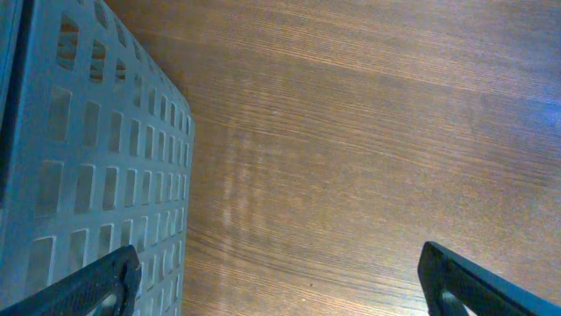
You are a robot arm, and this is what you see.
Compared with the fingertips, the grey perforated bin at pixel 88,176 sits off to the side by 11 centimeters left.
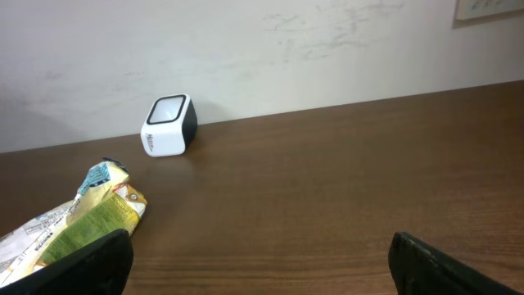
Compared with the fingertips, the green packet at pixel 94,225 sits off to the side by 19 centimeters left.
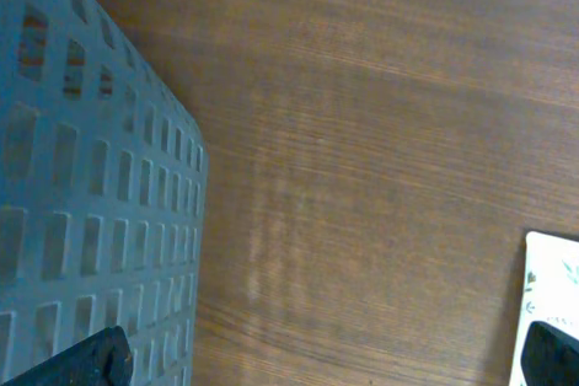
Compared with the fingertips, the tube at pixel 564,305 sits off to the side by 19 centimeters right.
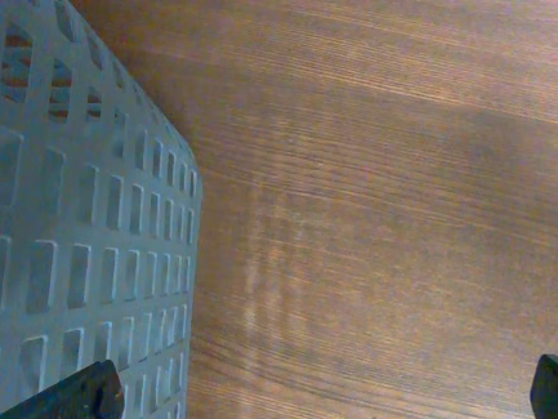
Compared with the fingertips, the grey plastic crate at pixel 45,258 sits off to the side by 11 centimeters left.
